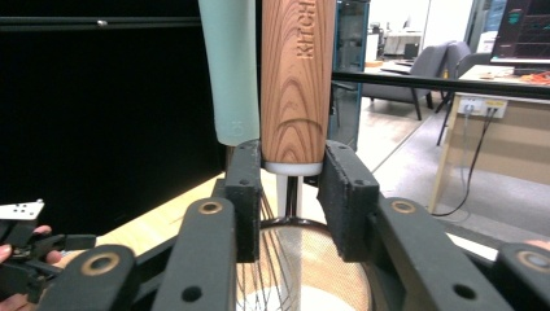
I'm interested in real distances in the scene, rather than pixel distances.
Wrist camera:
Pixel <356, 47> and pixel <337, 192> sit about 2091 mm from each other.
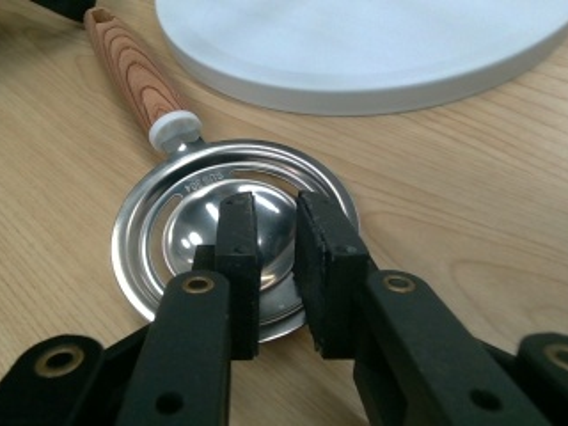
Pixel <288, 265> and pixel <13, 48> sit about 219 mm from each other.
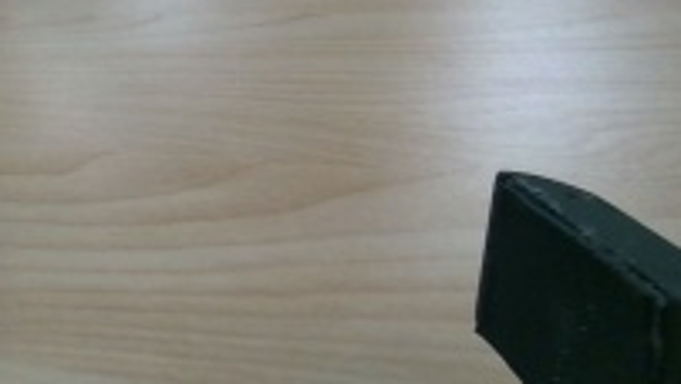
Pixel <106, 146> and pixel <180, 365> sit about 99 mm from each other.
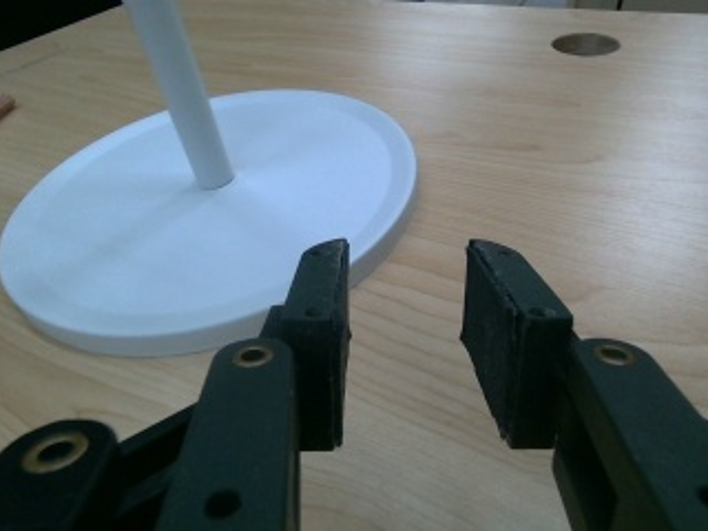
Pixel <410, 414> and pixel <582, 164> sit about 167 mm from each other.
